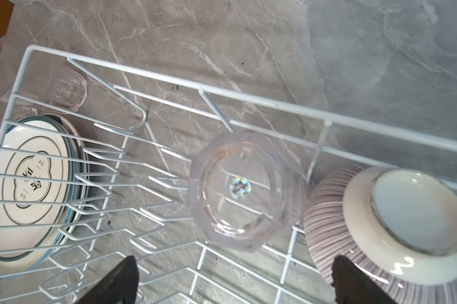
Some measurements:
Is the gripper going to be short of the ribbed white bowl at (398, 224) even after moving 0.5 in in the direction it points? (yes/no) yes
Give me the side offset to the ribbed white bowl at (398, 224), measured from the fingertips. 3.7 in to the right
